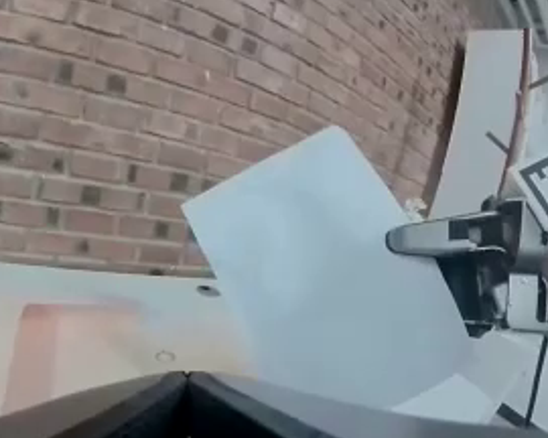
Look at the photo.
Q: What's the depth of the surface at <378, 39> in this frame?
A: Approx. 964 mm.
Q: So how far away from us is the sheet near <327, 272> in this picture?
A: Approx. 304 mm.
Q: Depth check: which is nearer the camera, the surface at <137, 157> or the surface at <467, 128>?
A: The surface at <137, 157>.
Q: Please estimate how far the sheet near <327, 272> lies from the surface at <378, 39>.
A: Approx. 972 mm.
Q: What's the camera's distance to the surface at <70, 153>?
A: Approx. 506 mm.
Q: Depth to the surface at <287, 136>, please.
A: Approx. 831 mm.
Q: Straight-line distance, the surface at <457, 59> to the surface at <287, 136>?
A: Approx. 1136 mm.
